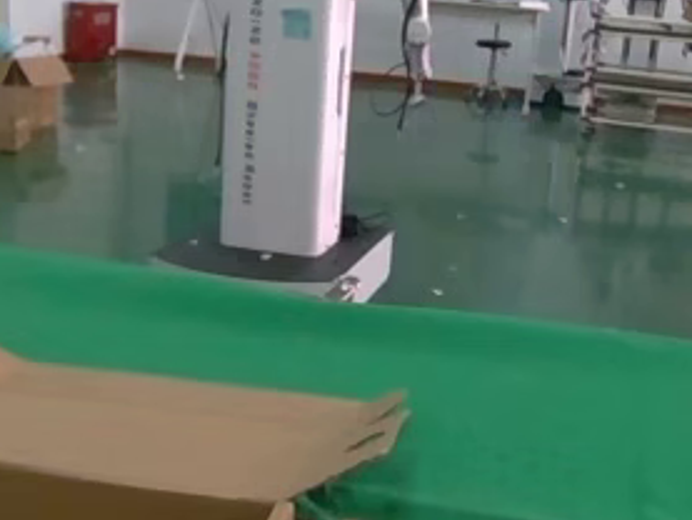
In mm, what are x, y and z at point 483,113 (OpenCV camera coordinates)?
(898, -948, 6295)

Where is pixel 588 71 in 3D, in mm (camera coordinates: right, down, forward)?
(1538, -1196, 6078)

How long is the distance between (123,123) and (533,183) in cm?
229.9

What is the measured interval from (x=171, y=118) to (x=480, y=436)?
17.434 ft

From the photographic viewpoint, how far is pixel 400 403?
2.016 ft

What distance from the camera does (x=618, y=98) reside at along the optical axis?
20.191 ft

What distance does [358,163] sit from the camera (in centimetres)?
494.6

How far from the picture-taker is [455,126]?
585.9 centimetres

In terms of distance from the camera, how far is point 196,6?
705.3cm

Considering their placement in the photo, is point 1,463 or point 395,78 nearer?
point 1,463

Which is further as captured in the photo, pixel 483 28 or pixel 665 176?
pixel 483 28

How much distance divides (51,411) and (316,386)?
17.8 centimetres

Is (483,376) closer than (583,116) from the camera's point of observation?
Yes

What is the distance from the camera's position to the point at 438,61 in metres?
6.756

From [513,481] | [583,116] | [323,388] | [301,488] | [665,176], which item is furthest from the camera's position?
[583,116]

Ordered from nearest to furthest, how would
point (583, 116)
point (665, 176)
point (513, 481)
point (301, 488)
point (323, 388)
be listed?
point (301, 488) → point (513, 481) → point (323, 388) → point (665, 176) → point (583, 116)

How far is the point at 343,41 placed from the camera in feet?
8.486

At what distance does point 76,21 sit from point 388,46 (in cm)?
223.3

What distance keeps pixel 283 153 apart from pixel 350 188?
185.0cm

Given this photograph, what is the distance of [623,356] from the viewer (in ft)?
2.450

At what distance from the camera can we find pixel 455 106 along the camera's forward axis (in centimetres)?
642.3

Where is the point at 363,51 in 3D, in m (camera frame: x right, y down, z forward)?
(0.126, -1.380, 6.486)

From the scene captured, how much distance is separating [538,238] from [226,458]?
137.08 inches
